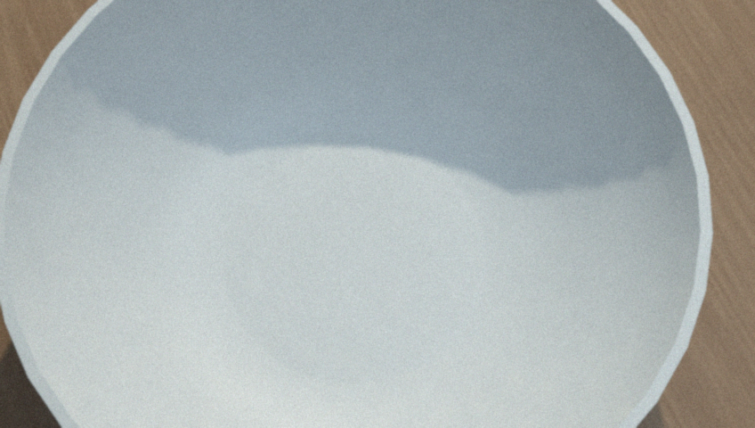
How far back from the lens is the bowl at [353, 217]? Use a full sentence. From where the picture was taken, the bowl at [353, 217] is about 37.0 cm away.
Tell me the depth offset from the spot at [660, 350] to the spot at [266, 242]. Use a full sentence. The depth gap between the spot at [660, 350] and the farther spot at [266, 242] is 5.3 cm.
distance from camera to the spot at [353, 333]? Use a full sentence. The spot at [353, 333] sits 35.5 cm from the camera.
So how far away from us is the spot at [551, 243] in this picture? Use a full sentence. The spot at [551, 243] sits 36.1 cm from the camera.
